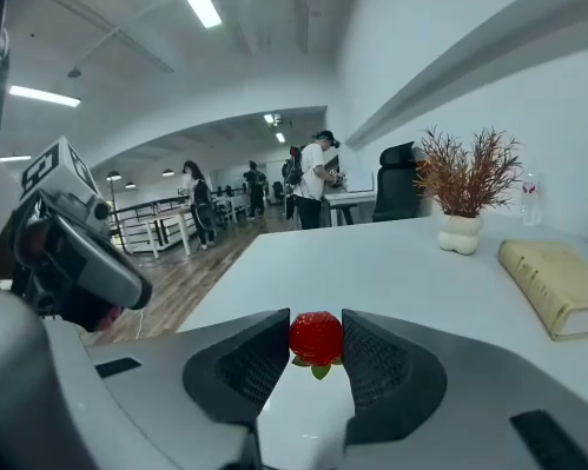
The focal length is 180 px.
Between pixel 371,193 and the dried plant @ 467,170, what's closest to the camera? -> The dried plant @ 467,170 is the nearer one.
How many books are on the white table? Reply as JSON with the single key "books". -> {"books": 1}
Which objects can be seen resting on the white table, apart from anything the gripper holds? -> A potted plant with reddish-brown foliage, a clear bottle and a thick yellowish book are on the table.
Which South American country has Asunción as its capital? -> Paraguay
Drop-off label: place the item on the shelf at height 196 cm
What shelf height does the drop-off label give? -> The label gives a shelf height of 196 cm.
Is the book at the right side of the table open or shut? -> The book is shut.
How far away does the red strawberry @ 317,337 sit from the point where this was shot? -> Close to 98 mm.
